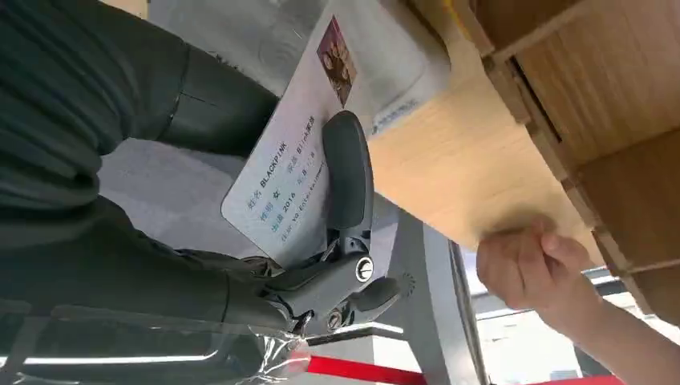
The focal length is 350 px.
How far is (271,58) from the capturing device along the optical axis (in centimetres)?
15.6

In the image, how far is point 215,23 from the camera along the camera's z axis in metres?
0.141

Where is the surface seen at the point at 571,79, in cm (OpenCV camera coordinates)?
(9.3, -4.7, 13.8)

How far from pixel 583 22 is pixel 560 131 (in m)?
0.045

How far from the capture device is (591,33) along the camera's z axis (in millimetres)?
126

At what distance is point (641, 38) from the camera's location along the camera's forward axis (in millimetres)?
124

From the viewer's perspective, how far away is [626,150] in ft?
0.488

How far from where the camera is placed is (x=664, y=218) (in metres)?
0.130

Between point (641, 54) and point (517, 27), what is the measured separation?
71 millimetres

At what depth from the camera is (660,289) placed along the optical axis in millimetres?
141

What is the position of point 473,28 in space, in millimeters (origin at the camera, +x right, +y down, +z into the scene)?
(36, -45, 93)

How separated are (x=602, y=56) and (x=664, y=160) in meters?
0.050

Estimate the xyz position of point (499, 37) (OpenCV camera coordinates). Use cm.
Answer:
(4.5, -4.5, 9.7)

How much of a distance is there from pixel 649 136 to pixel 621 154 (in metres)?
0.011

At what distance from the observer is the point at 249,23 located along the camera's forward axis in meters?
0.142

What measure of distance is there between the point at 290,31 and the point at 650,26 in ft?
0.437

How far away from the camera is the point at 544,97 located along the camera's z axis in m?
0.145
